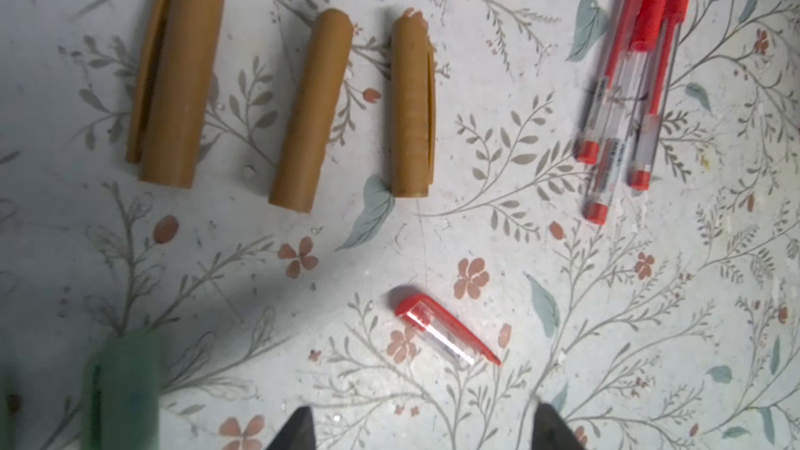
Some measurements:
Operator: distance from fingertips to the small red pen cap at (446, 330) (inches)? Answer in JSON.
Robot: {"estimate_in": 2.4}
